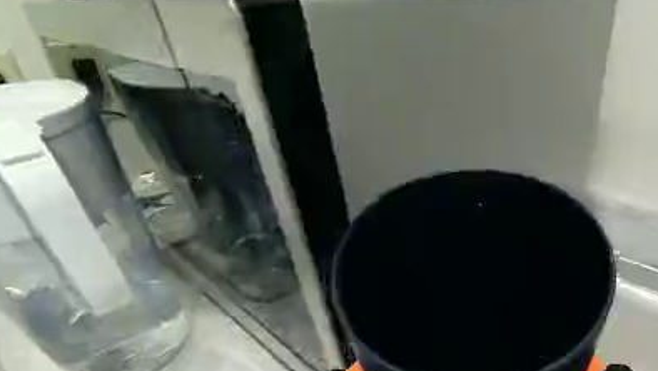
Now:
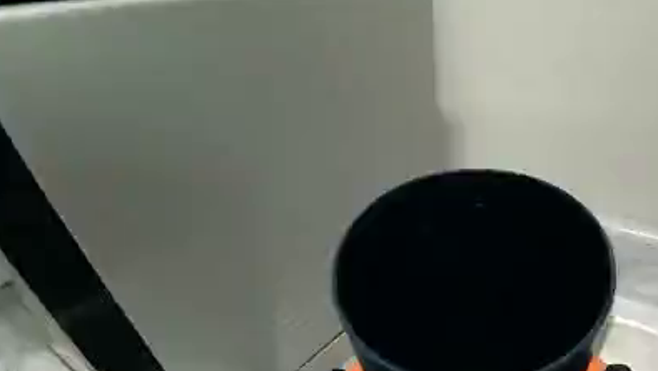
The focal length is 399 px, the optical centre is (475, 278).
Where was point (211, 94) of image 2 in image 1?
[454, 83]
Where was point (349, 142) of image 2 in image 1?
[531, 136]
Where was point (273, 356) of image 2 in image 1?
hidden
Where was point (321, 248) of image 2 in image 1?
hidden
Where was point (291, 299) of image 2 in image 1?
hidden
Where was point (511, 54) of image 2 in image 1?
out of view
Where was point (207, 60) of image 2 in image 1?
[458, 51]
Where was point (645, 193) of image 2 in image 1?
out of view
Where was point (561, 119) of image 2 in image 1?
out of view
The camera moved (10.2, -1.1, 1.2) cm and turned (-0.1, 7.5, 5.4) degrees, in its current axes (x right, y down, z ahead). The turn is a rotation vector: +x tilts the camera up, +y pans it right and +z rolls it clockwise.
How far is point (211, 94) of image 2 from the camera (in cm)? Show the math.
Match in image 1: (454, 83)
Lens distortion: small
With the camera's turn undone = (454, 83) rotated by (0.1, -7.5, -5.4) degrees = (382, 84)
Disparity in x = 382 - 211 = 171 px
Pixels from centre = 382 - 475 = -93 px
Depth = (focal length × move right - pixels from centre × move ahead) / disparity = (399 × 10.2 - (-93) × 1.2) / 171 = (4069.8 - (-111.6)) / 171 = 4181.4 / 171 = 24.5 cm
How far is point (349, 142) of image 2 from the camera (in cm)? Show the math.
Match in image 1: (531, 136)
Lens distortion: small
With the camera's turn undone = (531, 136) rotated by (0.1, -7.5, -5.4) degrees = (465, 134)
Disparity in x = 465 - 349 = 116 px
Pixels from centre = 465 - 475 = -10 px
Depth = (focal length × move right - pixels from centre × move ahead) / disparity = (399 × 10.2 - (-10) × 1.2) / 116 = (4069.8 - (-12)) / 116 = 4081.8 / 116 = 35.2 cm
